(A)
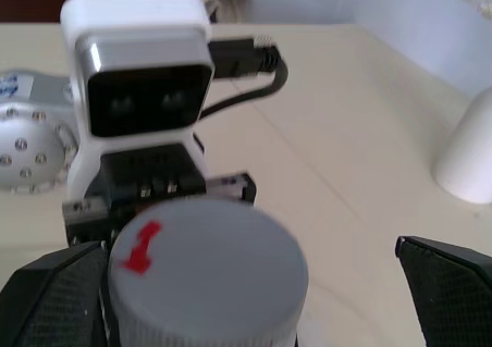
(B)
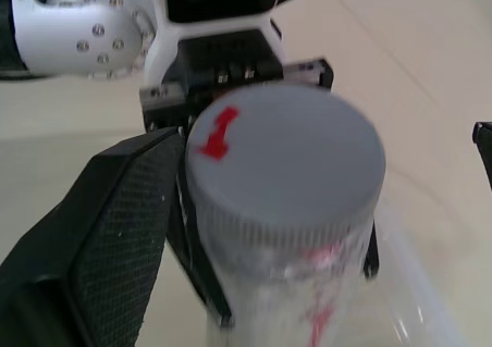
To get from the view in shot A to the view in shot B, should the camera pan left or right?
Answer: Left.
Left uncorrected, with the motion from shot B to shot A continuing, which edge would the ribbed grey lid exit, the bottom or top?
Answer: Bottom.
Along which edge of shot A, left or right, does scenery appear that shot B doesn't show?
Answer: Right.
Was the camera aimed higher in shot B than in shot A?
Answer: No.
